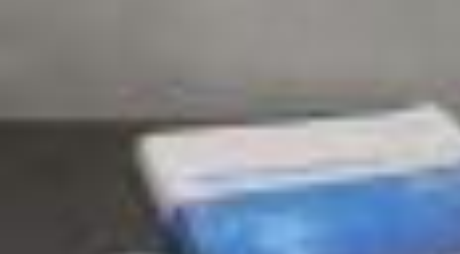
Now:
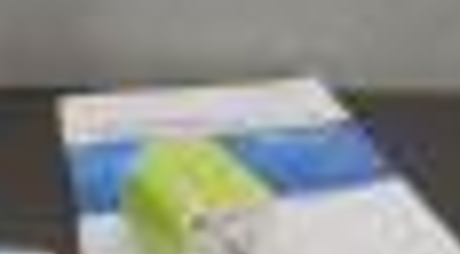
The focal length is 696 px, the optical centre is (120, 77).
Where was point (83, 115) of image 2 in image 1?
[181, 159]
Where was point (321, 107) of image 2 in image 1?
[456, 142]
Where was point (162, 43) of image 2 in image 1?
[257, 66]
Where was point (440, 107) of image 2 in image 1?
out of view
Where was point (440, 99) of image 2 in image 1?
out of view
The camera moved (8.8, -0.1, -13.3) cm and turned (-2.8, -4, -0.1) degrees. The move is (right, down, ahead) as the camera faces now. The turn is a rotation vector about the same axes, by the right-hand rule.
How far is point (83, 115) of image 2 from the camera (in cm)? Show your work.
Same point in image 1: (181, 159)
Lens distortion: small
Corrected for the turn = (181, 159) rotated by (2.8, 4, 0.1) degrees = (230, 125)
Disparity in x = 230 − 83 = 147 px
Pixels from centre = 230 − 120 = 110 px
Depth = (focal length × move right − pixels from centre × move ahead) ÷ disparity = (696 × 8.8 − 110 × (-13.3)) ÷ 147 = (6124.8 − (-1463)) ÷ 147 = 7587.8 ÷ 147 = 51.6 cm
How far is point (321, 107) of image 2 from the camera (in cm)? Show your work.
Same point in image 1: (456, 142)
Lens distortion: too large to triangulate
Depth ≈ 52.1 cm
